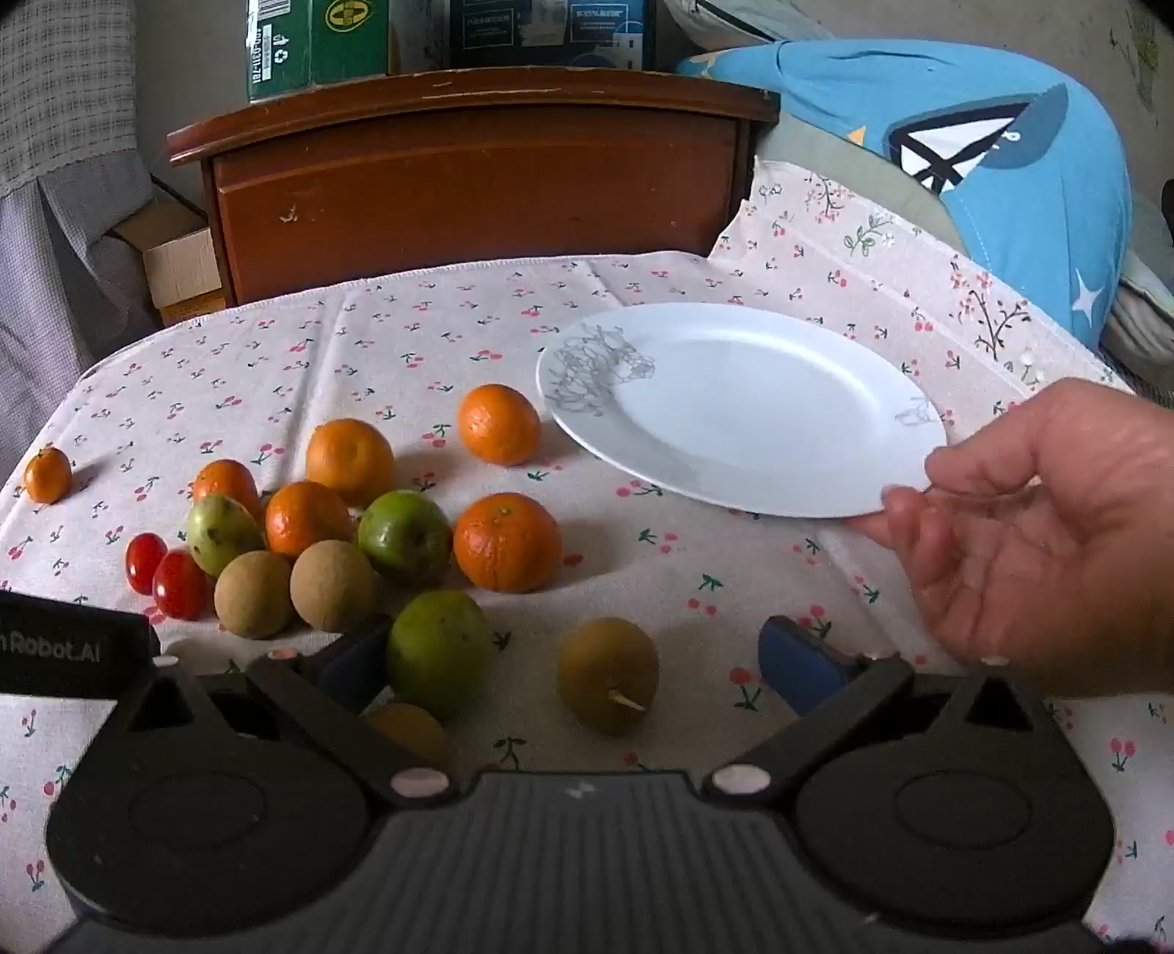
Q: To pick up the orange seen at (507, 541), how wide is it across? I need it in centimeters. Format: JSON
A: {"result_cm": 3}
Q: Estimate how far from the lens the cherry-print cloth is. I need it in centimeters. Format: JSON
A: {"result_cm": 30}
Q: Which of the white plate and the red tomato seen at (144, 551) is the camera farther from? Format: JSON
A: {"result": "white plate"}
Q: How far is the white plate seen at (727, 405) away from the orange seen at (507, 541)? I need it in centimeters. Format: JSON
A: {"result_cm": 15}
